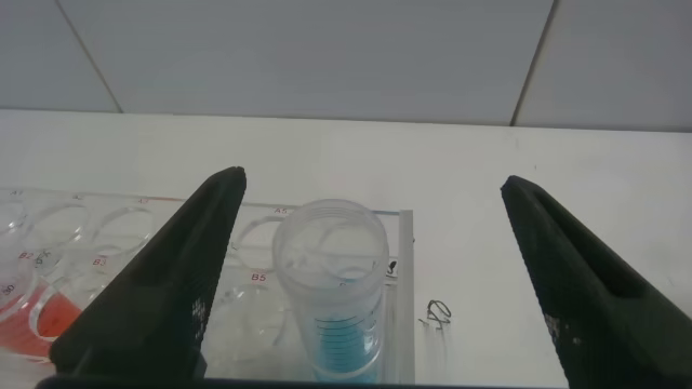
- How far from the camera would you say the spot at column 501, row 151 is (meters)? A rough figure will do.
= 0.30
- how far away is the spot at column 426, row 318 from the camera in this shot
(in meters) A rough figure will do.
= 0.20
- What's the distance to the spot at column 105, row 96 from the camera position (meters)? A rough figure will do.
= 0.36
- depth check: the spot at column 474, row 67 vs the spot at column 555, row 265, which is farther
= spot at column 474, row 67
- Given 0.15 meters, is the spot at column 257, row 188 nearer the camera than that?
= no
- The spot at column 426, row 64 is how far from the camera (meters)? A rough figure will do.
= 0.29
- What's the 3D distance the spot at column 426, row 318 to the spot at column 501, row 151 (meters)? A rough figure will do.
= 0.17
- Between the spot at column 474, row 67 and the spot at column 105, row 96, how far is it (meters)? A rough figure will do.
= 0.36
